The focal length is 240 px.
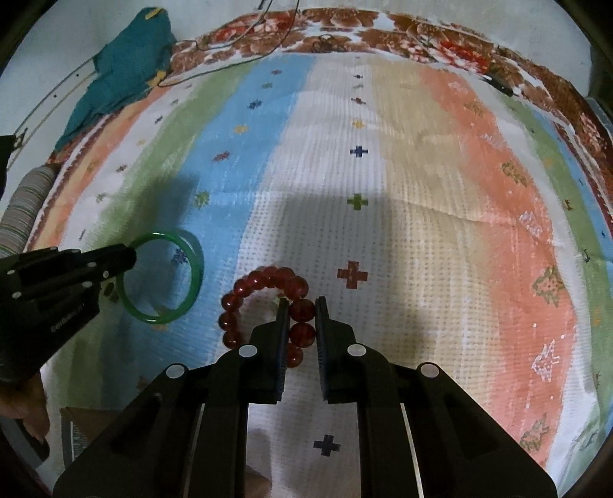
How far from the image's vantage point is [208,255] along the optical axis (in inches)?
6.93

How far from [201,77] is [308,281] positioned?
51.6 centimetres

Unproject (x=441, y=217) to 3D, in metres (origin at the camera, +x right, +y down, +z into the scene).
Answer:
(0.108, -0.026, 0.165)

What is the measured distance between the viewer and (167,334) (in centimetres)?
15.2

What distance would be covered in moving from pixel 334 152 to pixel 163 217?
0.18 meters

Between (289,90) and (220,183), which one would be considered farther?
(289,90)

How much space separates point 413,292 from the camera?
14.3 centimetres

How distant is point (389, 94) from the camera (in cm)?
26.4

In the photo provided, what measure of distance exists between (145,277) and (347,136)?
0.24 metres

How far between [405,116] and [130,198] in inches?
13.74

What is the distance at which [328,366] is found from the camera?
2.84 inches

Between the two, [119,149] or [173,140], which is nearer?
[173,140]

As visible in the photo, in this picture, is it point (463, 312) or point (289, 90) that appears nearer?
point (463, 312)

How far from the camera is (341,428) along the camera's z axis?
11.1 centimetres

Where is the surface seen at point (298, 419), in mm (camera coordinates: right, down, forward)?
(-5, 103, 117)

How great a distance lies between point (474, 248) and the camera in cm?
15.1

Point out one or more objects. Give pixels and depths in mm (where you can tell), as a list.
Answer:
- striped cloth [422, 172]: 189 mm
- red bead bracelet [268, 278]

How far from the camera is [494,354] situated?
0.12 m
